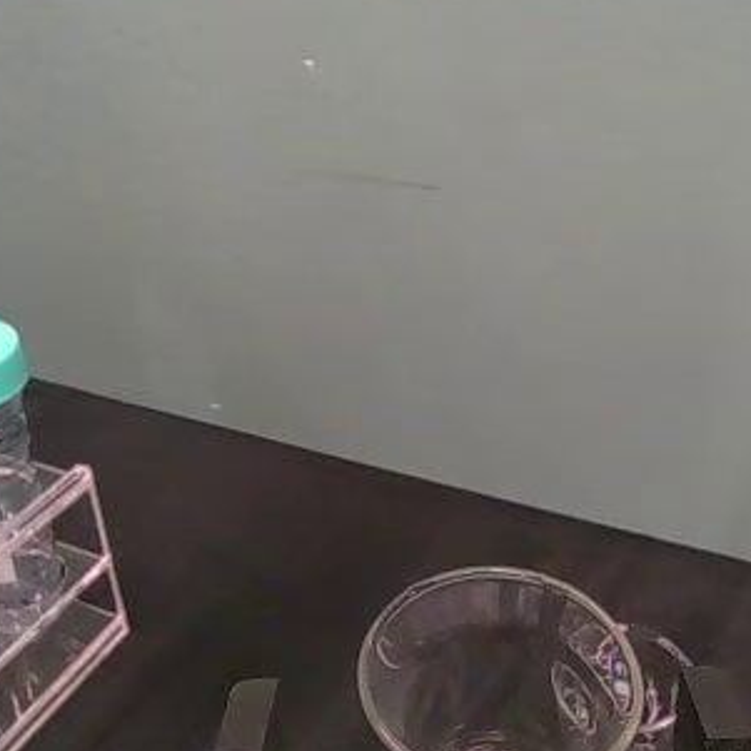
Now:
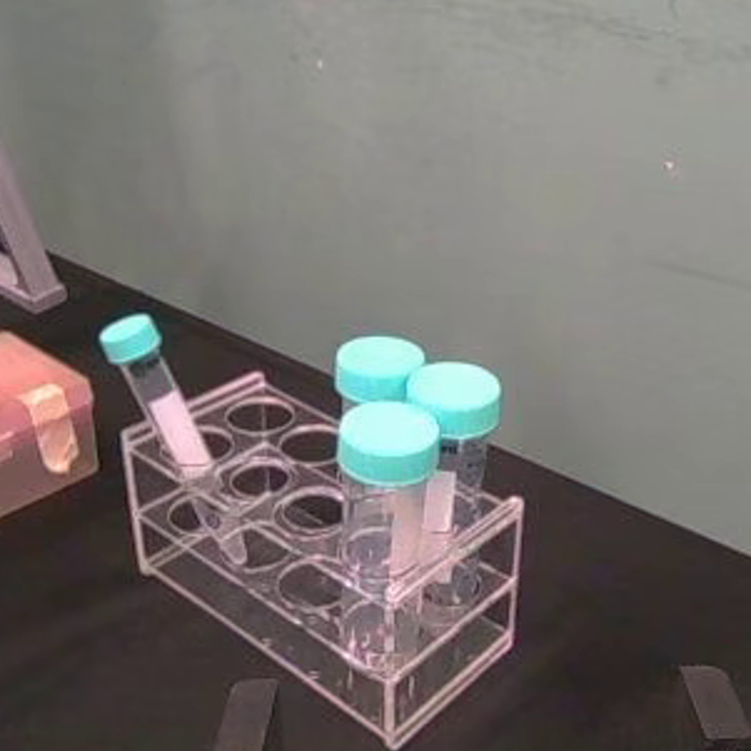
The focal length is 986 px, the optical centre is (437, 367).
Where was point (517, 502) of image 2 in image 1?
[83, 470]
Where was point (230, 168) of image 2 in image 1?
out of view
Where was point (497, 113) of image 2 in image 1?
[117, 25]
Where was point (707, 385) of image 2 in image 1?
[389, 292]
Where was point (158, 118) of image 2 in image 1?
out of view
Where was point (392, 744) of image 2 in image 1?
out of view
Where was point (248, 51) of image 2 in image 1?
out of view
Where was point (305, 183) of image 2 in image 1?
out of view
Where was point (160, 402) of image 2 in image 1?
out of view
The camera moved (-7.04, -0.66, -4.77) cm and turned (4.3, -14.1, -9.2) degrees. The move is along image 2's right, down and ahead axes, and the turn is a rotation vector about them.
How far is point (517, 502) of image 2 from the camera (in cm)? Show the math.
In image 1: (83, 470)
Lens distortion: small
Corrected for the turn = (83, 470) rotated by (-4.3, 14.1, 9.2) degrees = (320, 501)
Parallax in x = 320 - 517 = -197 px
Pixels from centre = 320 - 437 = -117 px
Depth = (focal length * move right - pixels from centre * move ahead) / parallax = (986 * (-7.04) - (-117) * (-4.77)) / (-197) = (-6941.44 - 558.09) / (-197) = -7499.53 / (-197) = 38.1 cm
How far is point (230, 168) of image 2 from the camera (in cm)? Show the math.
In image 1: out of view, so can't triangulate
Estimated depth ≈ 116.3 cm
